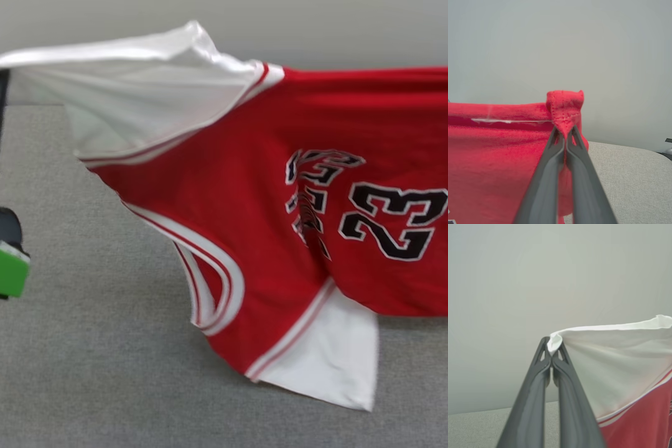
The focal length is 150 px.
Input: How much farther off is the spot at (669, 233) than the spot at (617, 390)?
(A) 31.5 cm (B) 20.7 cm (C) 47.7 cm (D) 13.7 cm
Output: (C) 47.7 cm
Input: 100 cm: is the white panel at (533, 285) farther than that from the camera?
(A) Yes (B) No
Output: (B) No
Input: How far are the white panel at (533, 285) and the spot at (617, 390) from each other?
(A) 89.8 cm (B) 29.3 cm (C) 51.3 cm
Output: (C) 51.3 cm
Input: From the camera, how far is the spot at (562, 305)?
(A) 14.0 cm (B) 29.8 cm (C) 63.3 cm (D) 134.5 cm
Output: (C) 63.3 cm
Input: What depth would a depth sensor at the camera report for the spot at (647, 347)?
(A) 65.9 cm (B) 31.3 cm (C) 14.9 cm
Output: (C) 14.9 cm
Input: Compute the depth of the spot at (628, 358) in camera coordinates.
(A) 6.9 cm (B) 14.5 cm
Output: (B) 14.5 cm
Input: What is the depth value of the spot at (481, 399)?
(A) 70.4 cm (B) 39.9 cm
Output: (A) 70.4 cm
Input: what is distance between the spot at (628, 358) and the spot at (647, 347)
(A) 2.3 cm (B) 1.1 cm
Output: (A) 2.3 cm
